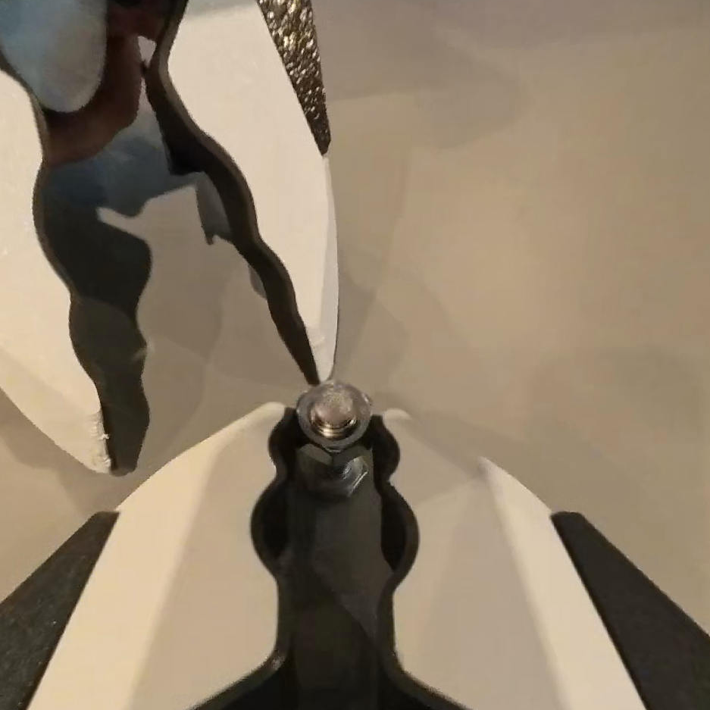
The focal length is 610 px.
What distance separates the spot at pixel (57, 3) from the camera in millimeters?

148

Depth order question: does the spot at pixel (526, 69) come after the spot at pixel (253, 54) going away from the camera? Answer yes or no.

yes

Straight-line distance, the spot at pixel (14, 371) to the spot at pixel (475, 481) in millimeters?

98

